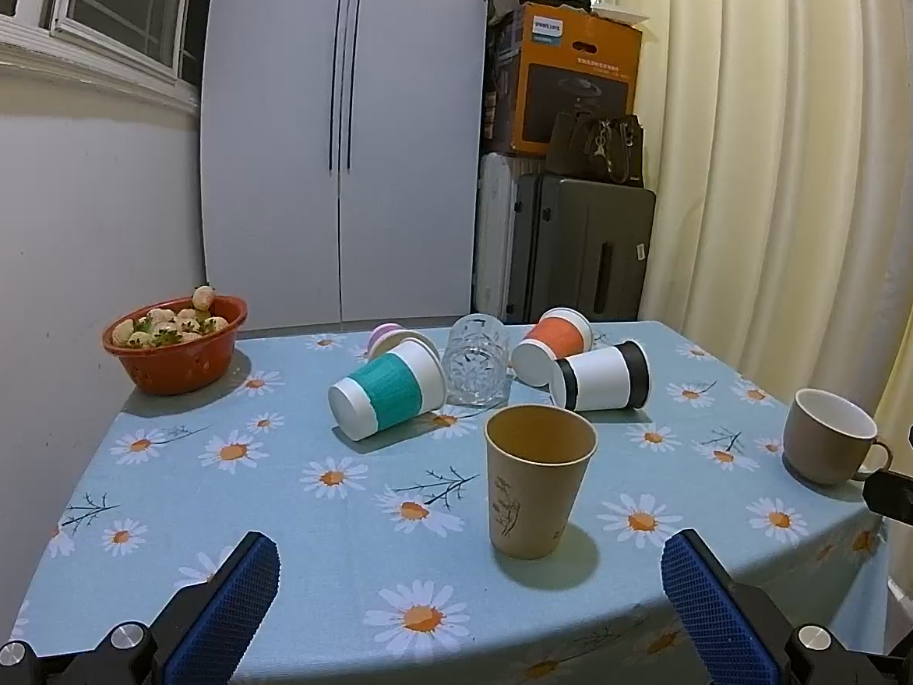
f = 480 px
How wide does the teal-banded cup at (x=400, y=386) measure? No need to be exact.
approx. 61 mm

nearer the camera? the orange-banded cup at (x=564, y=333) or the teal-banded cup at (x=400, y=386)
the teal-banded cup

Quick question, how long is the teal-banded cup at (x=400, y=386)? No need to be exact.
approx. 105 mm

